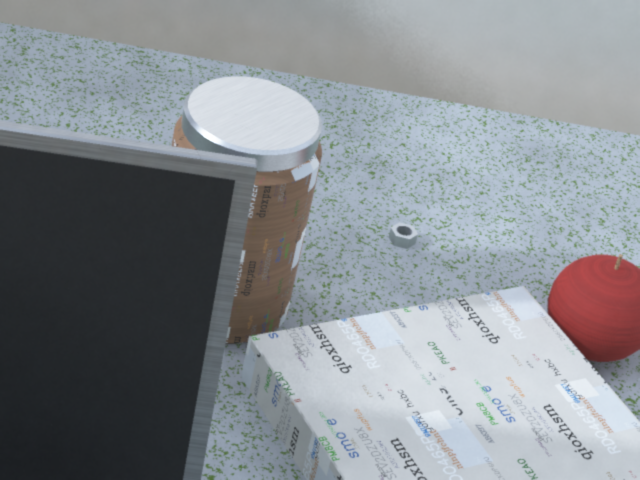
Find the distance between the nut at [403, 235] and the spot at pixel [406, 252]. (in cm) A rough figure will do. Answer in JSON.
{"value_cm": 1}
Under 50 centimetres from the camera, the nut at [403, 235]? Answer in JSON.
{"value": false}
Seen from the camera, which is farther off, the spot at pixel [600, 150] or the spot at pixel [600, 343]? Answer in JSON.
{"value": "spot at pixel [600, 150]"}
